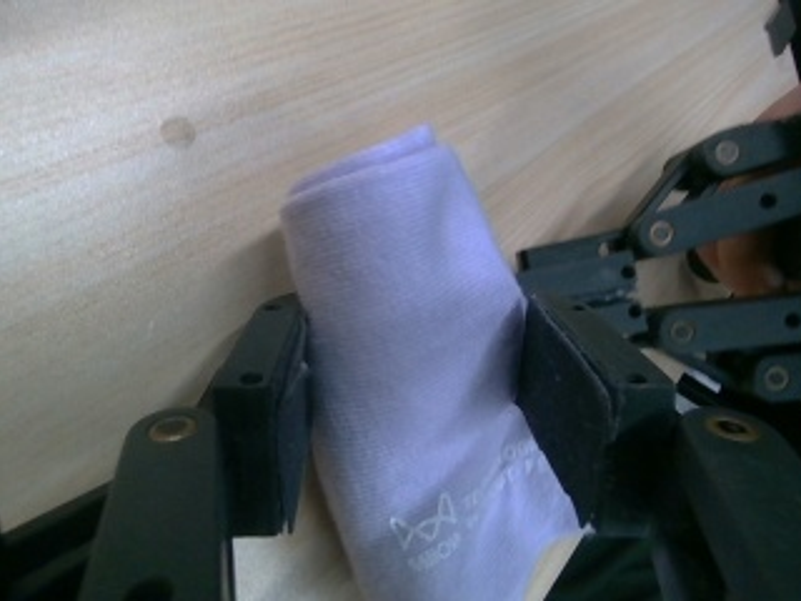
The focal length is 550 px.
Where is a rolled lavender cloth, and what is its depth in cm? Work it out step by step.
Location: (401, 311)
Edge pixels: (316, 399), (518, 352)
Span in the image = sqrt((518 - 316)^2 + (399 - 352)^2) = 207 px
True span: about 3.5 cm
Depth = focal length * true span / span in the image = 550 * 3.5 / 207 = 9.3 cm
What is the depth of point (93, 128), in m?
0.093
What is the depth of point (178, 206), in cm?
10.2
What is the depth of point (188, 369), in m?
0.100
